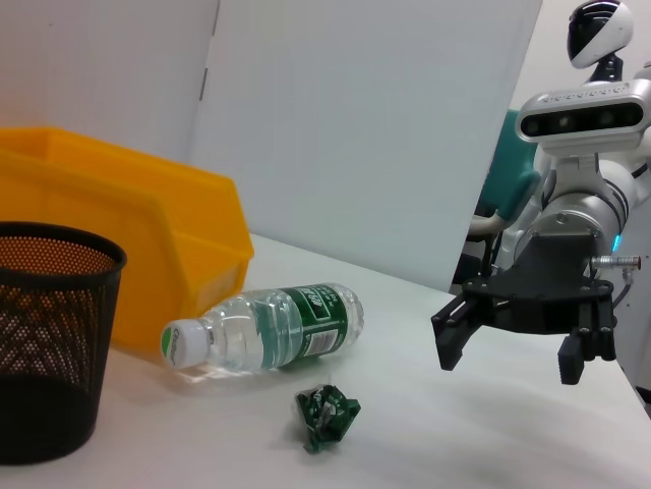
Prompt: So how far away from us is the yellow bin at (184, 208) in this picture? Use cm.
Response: approximately 55.3 centimeters

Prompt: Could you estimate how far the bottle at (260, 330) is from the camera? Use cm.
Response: approximately 44.7 centimeters

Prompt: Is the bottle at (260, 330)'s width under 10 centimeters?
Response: yes

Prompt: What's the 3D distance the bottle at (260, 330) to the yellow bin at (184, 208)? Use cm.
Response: approximately 16.3 centimeters

